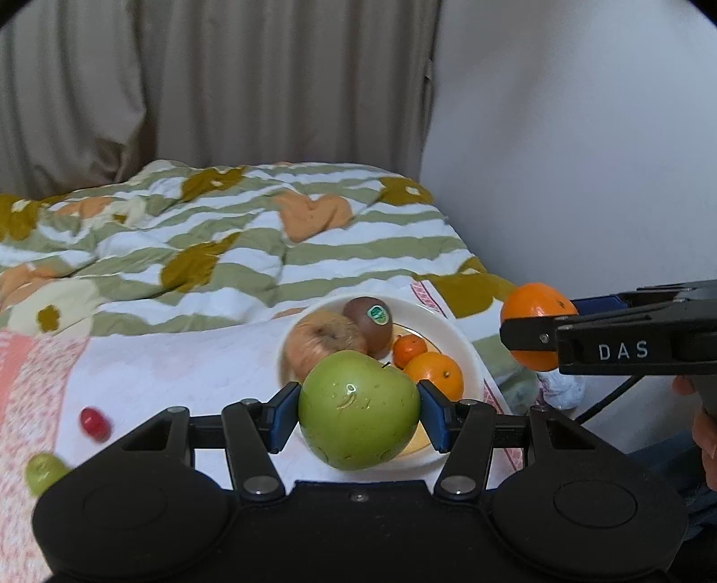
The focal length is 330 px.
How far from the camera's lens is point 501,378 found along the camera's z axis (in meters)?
0.55

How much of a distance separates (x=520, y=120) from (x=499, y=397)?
799 mm

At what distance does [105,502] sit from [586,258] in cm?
85.7

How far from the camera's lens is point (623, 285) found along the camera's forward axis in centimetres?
55.4

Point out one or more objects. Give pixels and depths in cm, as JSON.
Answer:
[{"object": "white bowl", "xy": [468, 354], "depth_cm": 33.0}, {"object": "red cherry-like fruit", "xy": [93, 422], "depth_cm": 22.5}, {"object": "reddish apple", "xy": [324, 343], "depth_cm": 27.4}, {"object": "green apple", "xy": [358, 408], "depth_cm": 11.9}, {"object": "green sticker", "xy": [379, 315], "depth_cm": 33.4}, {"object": "striped flowered quilt", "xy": [223, 250], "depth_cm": 71.6}]

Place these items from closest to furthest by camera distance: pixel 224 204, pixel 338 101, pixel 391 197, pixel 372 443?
pixel 372 443 < pixel 224 204 < pixel 391 197 < pixel 338 101

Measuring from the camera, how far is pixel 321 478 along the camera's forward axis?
0.25 metres

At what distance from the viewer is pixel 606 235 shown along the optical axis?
576 mm

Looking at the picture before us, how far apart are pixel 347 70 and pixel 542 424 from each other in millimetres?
1373

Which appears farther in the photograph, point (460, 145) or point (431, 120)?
point (431, 120)

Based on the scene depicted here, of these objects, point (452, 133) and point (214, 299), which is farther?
point (452, 133)

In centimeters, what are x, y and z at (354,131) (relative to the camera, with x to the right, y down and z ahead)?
(-2.4, -77.6, 128.3)

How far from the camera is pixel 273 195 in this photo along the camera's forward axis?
0.90 metres

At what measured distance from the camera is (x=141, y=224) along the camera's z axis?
805mm

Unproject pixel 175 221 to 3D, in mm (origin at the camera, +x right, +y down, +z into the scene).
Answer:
(-518, -257, 815)

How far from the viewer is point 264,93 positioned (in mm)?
1037

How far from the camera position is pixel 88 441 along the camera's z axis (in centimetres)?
22.8

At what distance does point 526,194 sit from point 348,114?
2.692 feet
